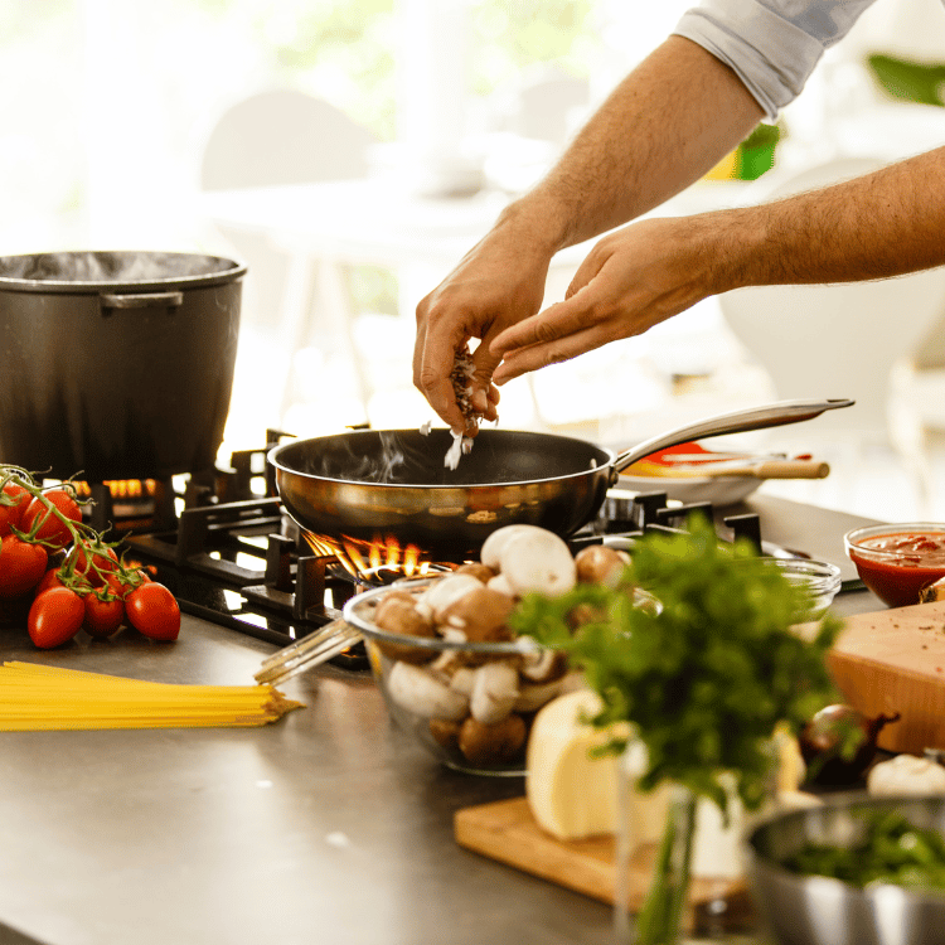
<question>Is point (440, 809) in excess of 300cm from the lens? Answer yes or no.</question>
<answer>no</answer>
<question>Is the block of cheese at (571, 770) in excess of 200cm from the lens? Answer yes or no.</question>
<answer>no</answer>
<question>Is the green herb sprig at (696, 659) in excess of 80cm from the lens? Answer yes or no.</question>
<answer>yes</answer>
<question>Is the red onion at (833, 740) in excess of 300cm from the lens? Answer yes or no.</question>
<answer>no</answer>
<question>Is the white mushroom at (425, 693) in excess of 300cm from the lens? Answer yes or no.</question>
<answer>no</answer>
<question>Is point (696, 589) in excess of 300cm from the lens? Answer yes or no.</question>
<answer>no</answer>
